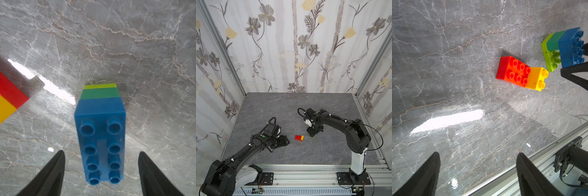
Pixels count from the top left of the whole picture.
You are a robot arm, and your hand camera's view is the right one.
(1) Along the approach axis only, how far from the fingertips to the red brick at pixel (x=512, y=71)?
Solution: The red brick at pixel (x=512, y=71): 9.3 cm.
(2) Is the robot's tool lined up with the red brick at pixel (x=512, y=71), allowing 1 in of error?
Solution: no
